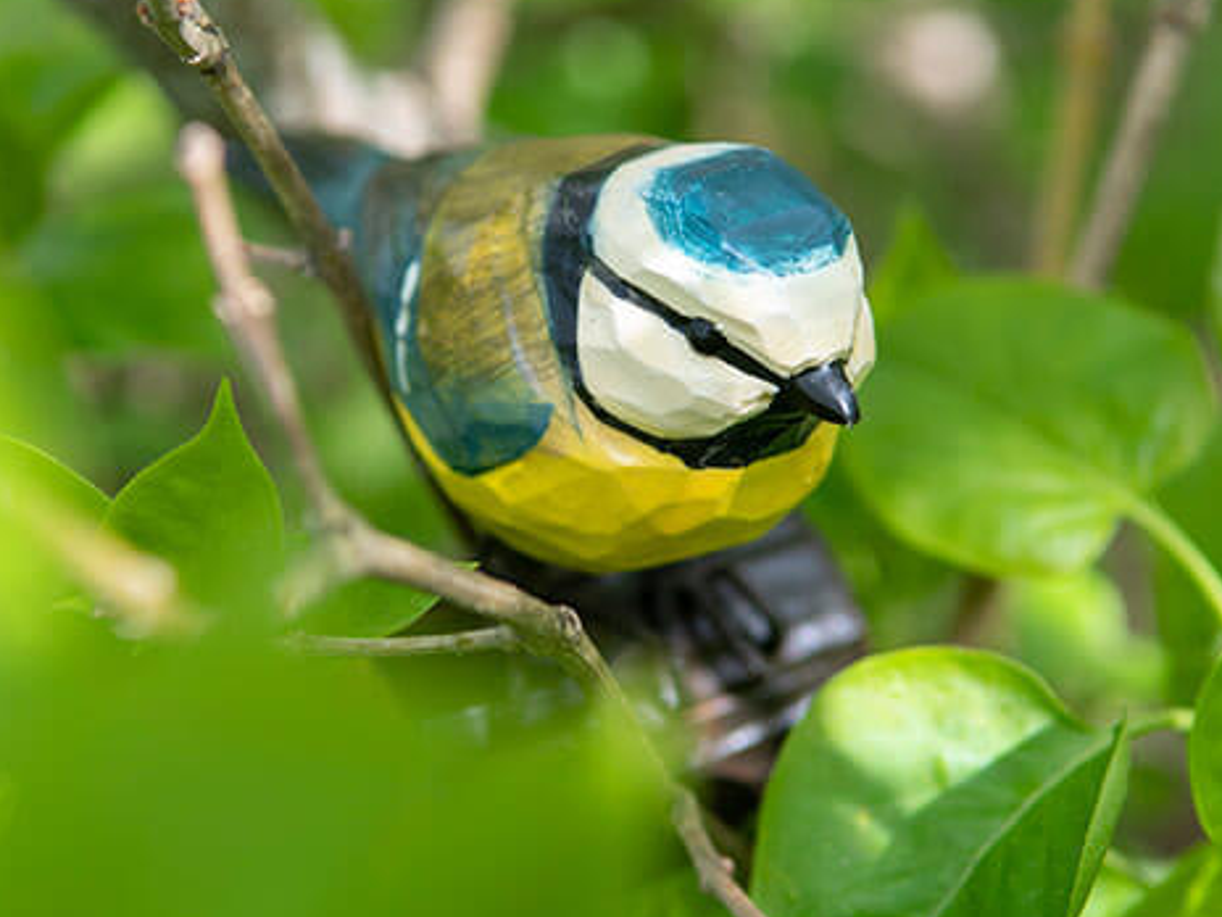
Width of the blue tit figurine seen at (x=612, y=338) please. Report lengths in inches.
2.0 inches
How far away from the viewer does the blue tit figurine seen at (x=612, y=338) sit? Report lengths in inches.
9.6 inches
